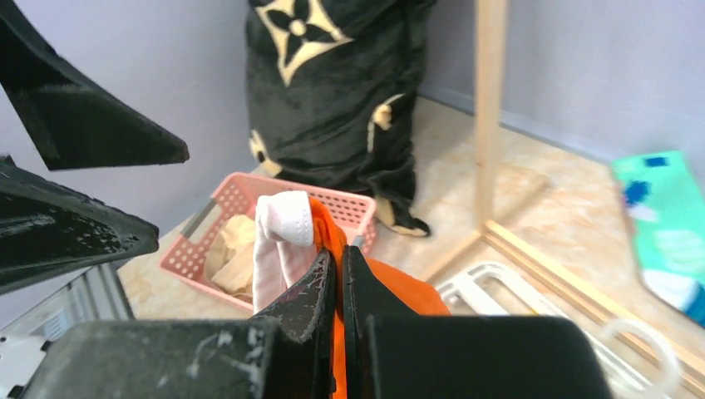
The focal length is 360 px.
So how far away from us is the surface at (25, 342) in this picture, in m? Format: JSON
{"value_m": 0.384}
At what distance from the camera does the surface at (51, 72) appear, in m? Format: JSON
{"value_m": 0.180}
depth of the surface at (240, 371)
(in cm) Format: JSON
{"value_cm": 3.1}
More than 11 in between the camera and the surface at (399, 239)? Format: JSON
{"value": true}
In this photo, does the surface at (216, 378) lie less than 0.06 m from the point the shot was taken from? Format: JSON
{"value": true}
